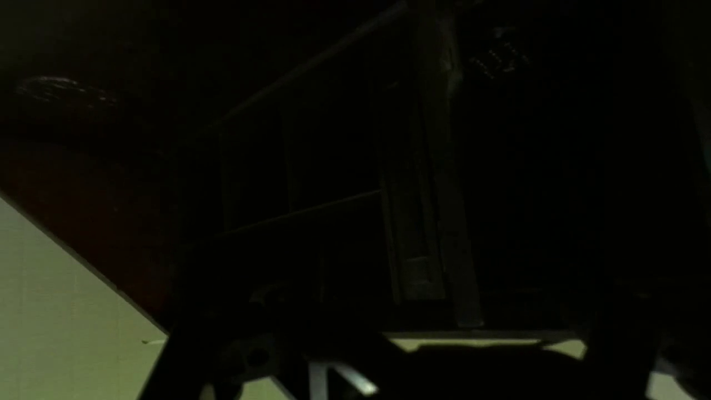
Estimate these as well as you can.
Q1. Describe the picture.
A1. A very dark, tilted view shows what looks like a wooden unit with dividers and compartments, with a pale surface at the lower left and the dark shapes of a gripper at the bottom.

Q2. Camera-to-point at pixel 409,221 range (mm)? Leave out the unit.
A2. 322

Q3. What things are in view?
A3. A dark piece of what looks like furniture with compartments, a pale tiled-looking surface, and dark gripper parts along the bottom edge are in view.

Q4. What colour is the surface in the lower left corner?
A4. It is a pale greenish grey.

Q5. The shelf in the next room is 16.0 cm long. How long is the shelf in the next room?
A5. The shelf in the next room is 16.0 cm long.

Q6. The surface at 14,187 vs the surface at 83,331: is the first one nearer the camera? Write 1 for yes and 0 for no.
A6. 1

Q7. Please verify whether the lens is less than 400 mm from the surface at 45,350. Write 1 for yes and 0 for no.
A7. 0

